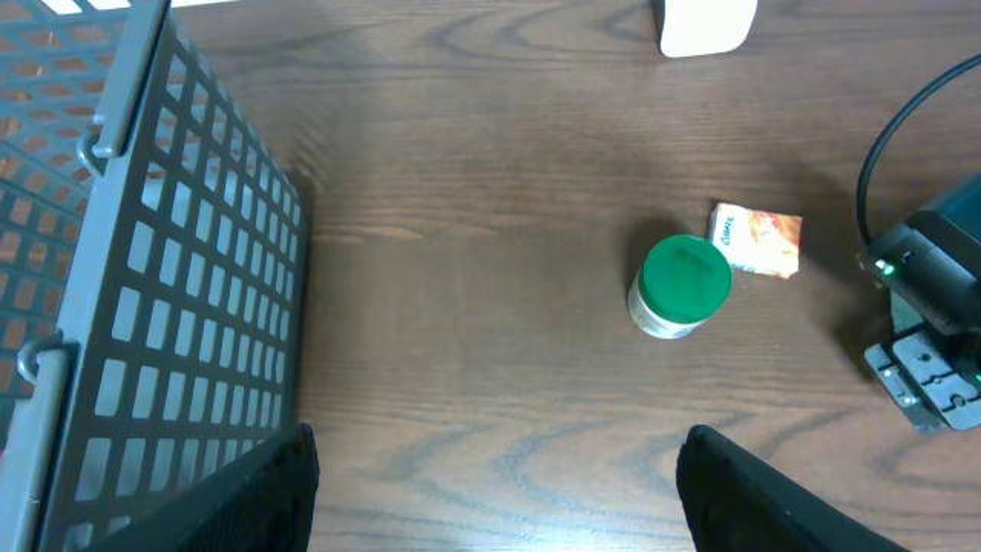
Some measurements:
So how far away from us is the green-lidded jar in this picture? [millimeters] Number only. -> 371
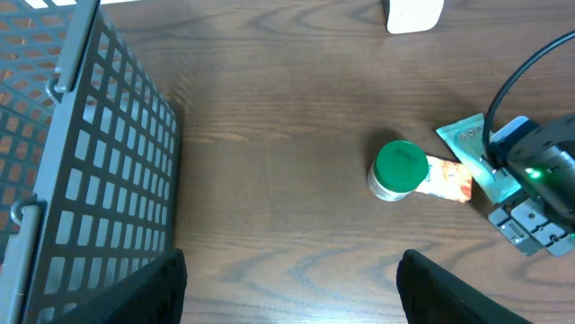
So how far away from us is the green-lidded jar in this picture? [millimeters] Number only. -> 368
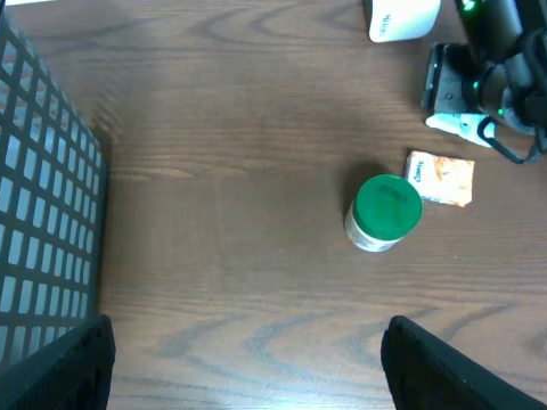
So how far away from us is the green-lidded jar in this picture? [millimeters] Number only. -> 368
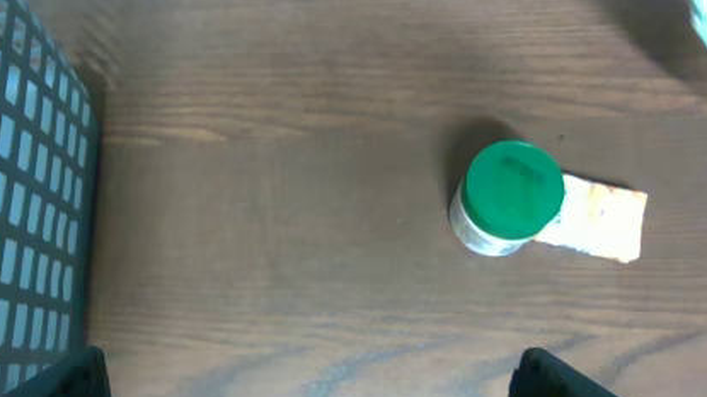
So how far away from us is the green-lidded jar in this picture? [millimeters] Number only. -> 367
